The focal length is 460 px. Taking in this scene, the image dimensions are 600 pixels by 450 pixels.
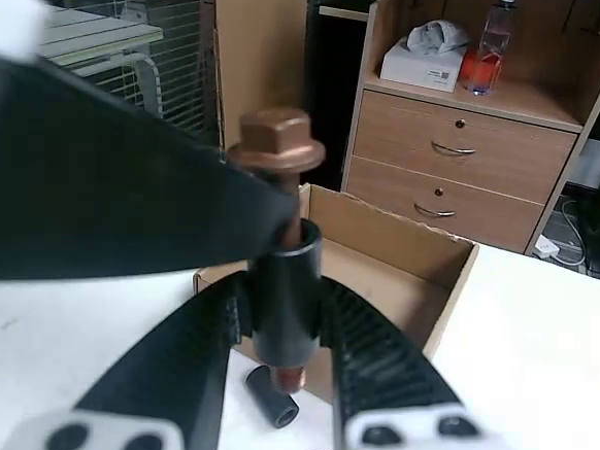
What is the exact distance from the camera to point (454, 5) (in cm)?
122.5

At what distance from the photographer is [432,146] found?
1165mm

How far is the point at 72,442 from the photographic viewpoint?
0.072 metres

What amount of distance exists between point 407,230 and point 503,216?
920 mm

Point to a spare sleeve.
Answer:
(272,397)

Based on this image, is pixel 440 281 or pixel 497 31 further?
pixel 497 31

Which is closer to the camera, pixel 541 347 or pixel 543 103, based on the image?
pixel 541 347

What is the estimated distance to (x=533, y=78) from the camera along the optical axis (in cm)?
124.3

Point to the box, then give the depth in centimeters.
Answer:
(396,278), 39.3 centimeters

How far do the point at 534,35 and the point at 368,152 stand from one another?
1.684ft

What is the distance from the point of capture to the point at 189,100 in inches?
63.69

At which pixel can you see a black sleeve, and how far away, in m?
(282, 289), 0.120 m

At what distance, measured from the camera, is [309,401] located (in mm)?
295

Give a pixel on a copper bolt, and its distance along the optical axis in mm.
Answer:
(276, 151), 105 mm

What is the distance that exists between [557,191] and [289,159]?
1.177m

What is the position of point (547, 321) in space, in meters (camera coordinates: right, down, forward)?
(0.197, 0.077, 0.371)

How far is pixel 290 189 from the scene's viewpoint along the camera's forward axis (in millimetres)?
112

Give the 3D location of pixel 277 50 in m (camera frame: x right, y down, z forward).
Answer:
(-0.063, -0.494, 1.311)

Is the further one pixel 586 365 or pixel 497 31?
pixel 497 31

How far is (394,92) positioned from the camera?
1130 mm

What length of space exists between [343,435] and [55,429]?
0.046 m
